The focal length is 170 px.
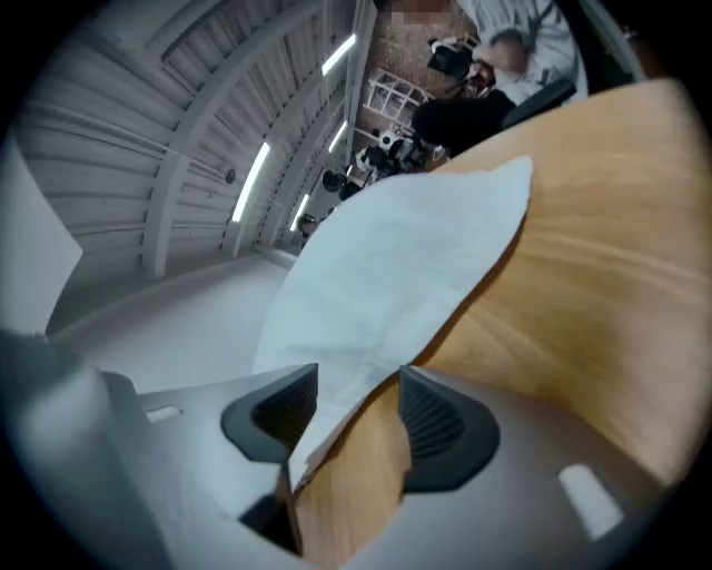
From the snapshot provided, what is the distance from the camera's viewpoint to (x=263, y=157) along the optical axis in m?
1.891

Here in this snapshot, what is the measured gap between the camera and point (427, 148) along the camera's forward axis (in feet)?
9.416

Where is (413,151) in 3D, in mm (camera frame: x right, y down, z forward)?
(1183, -2762, 2858)

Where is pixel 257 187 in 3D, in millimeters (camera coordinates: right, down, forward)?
(-2163, -2108, 3037)

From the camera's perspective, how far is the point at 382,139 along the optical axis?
8.828 feet

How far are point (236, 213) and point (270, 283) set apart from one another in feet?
4.835

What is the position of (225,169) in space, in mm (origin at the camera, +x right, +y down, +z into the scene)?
(-2061, -1795, 1909)

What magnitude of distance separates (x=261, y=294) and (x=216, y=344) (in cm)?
135.6

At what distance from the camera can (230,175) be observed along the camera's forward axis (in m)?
1.543

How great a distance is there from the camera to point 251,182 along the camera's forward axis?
196.6 centimetres

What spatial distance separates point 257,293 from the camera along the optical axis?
8.144ft

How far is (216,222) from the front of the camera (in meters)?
2.318

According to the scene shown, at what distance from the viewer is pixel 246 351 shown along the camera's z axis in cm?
140.9

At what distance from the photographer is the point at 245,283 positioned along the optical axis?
2.567 meters
